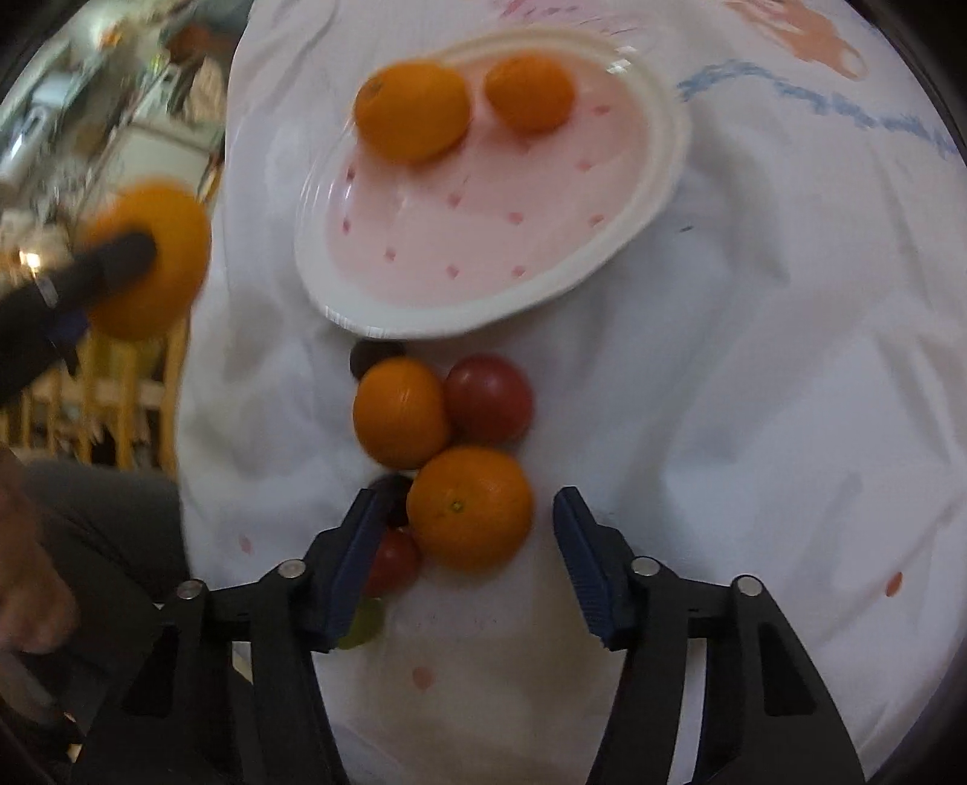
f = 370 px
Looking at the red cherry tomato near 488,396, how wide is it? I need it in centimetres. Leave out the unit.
2.9
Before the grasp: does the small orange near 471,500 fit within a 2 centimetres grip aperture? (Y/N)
N
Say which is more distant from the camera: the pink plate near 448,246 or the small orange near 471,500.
pink plate
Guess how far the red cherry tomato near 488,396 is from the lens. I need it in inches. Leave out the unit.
4.8
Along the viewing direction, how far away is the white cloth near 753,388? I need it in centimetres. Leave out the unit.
8.8
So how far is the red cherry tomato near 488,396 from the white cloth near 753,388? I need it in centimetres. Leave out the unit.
8.6
